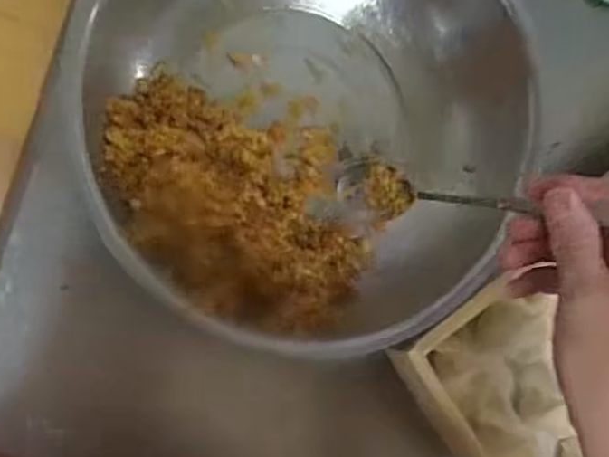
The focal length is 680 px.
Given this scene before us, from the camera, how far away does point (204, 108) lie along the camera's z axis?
46.5 cm

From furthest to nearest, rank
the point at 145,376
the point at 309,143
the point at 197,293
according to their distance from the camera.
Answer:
the point at 145,376 → the point at 309,143 → the point at 197,293

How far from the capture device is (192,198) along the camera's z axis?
16.52 inches

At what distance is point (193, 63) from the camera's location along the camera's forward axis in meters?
0.478

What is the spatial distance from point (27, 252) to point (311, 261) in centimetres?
19.0

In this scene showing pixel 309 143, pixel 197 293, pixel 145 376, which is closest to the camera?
pixel 197 293

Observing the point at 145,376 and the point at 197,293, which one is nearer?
the point at 197,293

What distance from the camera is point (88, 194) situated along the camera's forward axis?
38.5 cm

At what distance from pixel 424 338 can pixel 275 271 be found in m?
0.103

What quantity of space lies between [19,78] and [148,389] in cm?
34.7

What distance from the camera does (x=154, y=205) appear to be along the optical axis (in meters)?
0.419

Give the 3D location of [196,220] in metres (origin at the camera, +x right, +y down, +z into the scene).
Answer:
(-0.068, -0.004, 0.417)

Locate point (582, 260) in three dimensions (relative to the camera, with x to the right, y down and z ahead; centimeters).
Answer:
(12.9, 1.7, 34.1)

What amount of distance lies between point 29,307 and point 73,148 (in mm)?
126

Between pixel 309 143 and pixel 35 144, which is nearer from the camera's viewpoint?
pixel 35 144

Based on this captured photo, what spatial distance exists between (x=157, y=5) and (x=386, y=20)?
0.161 meters

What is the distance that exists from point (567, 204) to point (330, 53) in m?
0.218

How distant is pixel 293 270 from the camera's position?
1.427ft

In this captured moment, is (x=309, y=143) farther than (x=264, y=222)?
Yes

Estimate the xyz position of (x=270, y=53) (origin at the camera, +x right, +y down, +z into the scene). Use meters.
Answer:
(-0.027, -0.120, 0.492)

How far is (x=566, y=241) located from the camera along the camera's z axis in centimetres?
35.0

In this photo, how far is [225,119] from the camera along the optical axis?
0.469 metres

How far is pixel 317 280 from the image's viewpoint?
44.4cm
